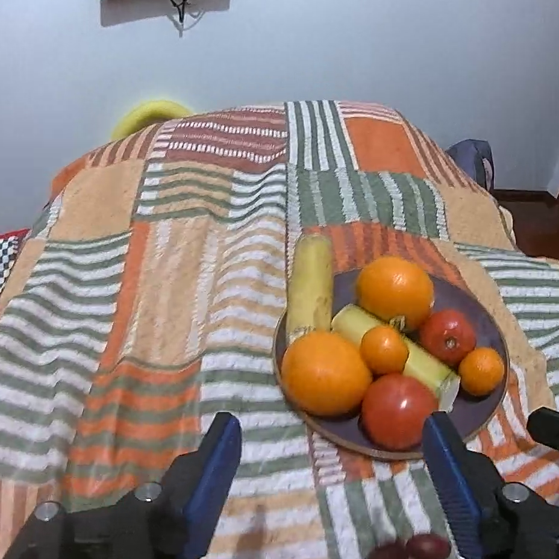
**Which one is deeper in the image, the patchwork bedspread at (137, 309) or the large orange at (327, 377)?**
the patchwork bedspread

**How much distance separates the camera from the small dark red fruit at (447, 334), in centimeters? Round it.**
27 cm

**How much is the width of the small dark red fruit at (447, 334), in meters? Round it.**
0.04 m

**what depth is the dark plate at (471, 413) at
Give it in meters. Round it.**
0.26 m

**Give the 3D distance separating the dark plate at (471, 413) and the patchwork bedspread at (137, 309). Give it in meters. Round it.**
0.29 m

